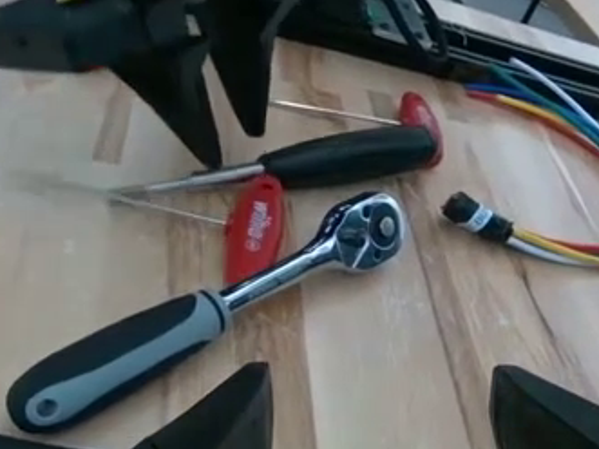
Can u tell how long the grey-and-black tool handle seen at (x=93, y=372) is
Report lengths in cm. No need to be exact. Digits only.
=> 8
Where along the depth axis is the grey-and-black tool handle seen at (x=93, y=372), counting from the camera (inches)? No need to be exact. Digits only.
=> 8
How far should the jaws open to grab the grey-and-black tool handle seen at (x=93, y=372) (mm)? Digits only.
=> 24
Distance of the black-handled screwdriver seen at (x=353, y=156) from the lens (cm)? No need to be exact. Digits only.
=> 33
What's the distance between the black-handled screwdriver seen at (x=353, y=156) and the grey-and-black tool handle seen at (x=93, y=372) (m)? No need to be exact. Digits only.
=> 0.19
